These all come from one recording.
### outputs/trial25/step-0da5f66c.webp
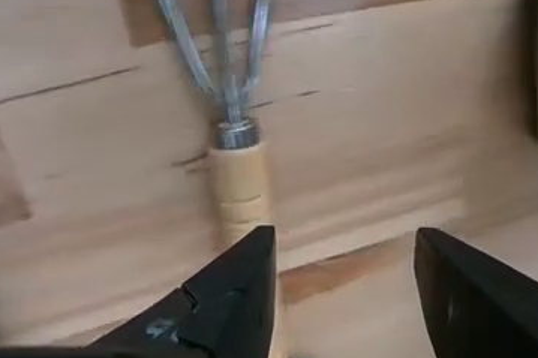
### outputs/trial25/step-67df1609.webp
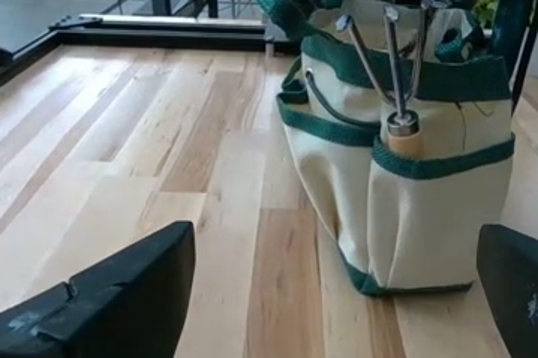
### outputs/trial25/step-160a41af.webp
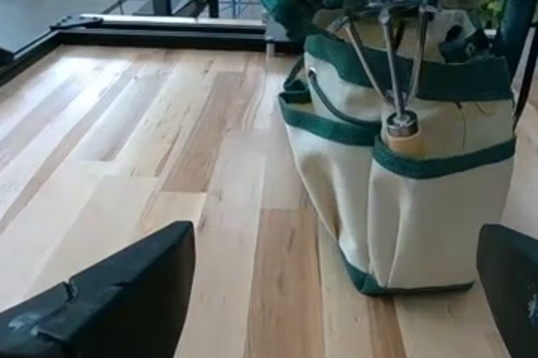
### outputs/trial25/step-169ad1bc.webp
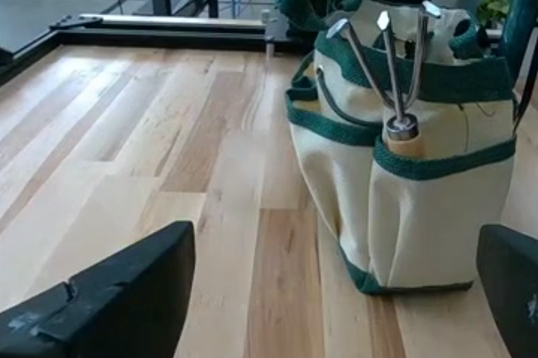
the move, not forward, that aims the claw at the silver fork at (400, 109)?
Right: 0.038 metres, up: 0.002 metres.

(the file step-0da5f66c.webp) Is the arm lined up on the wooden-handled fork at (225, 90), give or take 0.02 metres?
No.

